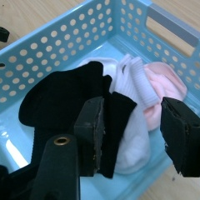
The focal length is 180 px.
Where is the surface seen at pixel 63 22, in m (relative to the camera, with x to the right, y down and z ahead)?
(-0.046, -0.100, 0.237)

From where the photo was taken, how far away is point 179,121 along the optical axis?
7.5cm

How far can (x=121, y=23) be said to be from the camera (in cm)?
28.6

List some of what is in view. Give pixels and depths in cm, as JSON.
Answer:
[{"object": "black sock", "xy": [53, 100], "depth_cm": 23.9}, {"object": "white sock", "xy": [132, 79], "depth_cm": 21.0}, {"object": "pink sock", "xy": [167, 86], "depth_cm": 24.2}]

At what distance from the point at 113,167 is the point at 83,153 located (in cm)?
12.1

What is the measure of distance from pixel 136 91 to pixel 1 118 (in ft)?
0.64

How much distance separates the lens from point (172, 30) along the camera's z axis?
214 mm

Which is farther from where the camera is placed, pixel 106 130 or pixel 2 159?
pixel 2 159

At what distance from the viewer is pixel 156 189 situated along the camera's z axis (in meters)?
0.20

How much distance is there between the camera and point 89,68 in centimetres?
22.3

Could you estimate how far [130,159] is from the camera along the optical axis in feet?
0.65

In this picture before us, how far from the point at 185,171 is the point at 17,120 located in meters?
0.25

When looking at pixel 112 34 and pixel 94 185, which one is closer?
pixel 94 185

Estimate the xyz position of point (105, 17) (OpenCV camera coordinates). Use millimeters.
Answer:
(9, -125, 275)

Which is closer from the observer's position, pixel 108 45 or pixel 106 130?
pixel 106 130

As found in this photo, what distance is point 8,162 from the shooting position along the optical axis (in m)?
0.24

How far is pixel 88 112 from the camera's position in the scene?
86mm

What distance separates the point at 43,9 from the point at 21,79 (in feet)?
0.65
